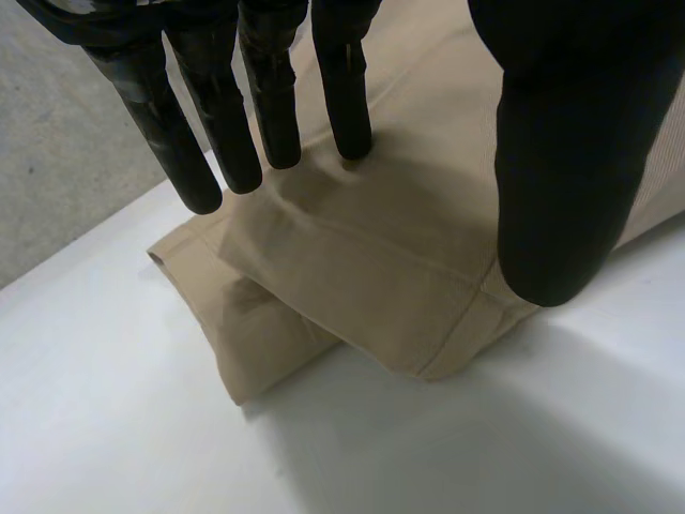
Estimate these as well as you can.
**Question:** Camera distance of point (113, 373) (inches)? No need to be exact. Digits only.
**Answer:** 9

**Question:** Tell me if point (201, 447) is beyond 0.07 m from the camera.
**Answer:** Yes

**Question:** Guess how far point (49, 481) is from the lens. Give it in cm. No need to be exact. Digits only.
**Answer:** 18

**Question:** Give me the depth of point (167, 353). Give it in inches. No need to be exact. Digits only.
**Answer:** 8

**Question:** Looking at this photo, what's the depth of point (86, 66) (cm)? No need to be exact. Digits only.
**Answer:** 53

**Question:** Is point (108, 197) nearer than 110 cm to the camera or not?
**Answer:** Yes

